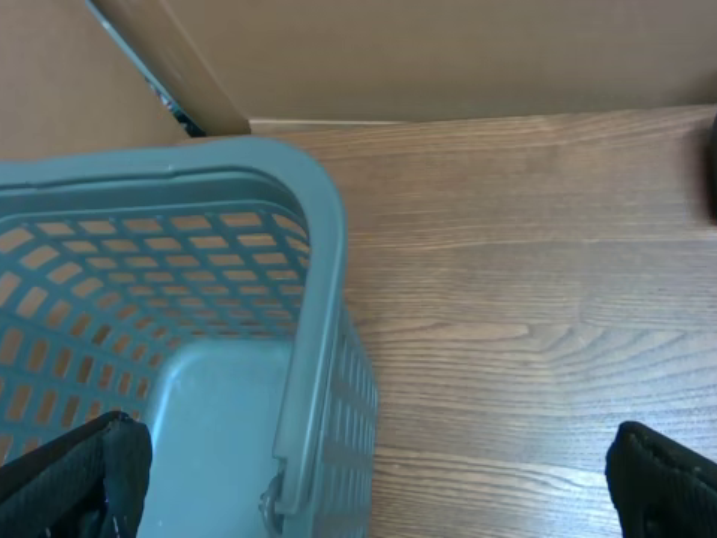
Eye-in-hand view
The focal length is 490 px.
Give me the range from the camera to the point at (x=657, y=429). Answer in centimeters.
38.9 cm
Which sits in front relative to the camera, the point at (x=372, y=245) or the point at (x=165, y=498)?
the point at (x=165, y=498)
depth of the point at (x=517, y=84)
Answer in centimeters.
54.7 cm
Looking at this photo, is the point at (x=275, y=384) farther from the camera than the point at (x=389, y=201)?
no
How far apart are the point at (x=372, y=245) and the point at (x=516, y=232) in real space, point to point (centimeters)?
15.3 cm
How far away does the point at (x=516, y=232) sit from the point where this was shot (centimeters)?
49.8 cm
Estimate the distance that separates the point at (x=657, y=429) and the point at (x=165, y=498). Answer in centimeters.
43.7 cm
